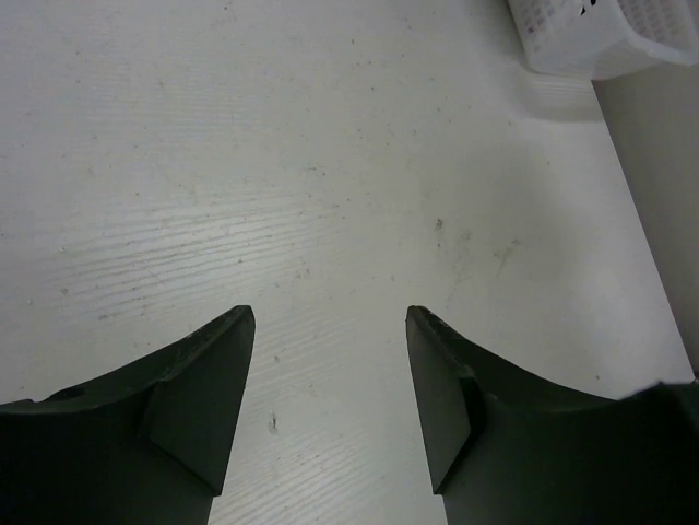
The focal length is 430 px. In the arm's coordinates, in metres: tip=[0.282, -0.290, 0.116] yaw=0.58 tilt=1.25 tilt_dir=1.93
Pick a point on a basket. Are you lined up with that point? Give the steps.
Basket: at (583, 38)
Spot straight below the gripper: (229, 346)
Error right in the image ~ 0.308 m
Error up in the image ~ 0.316 m
Image right, in the arm's axes = (cos(yaw), sin(yaw)) = (cos(0.58), sin(0.58)) = (0.836, 0.548)
Image up, in the arm's axes = (-sin(yaw), cos(yaw)) = (-0.548, 0.836)
Move = error right * image right + error up * image up = 0.308 * (0.836, 0.548) + 0.316 * (-0.548, 0.836) = (0.084, 0.433) m
New position = tip + move = (0.282, -0.290) + (0.084, 0.433) = (0.366, 0.143) m
Distance to move = sqrt(0.084**2 + 0.433**2) = 0.441 m
Lined up (within 0.02 m)? 0.441 >= 0.02, so no
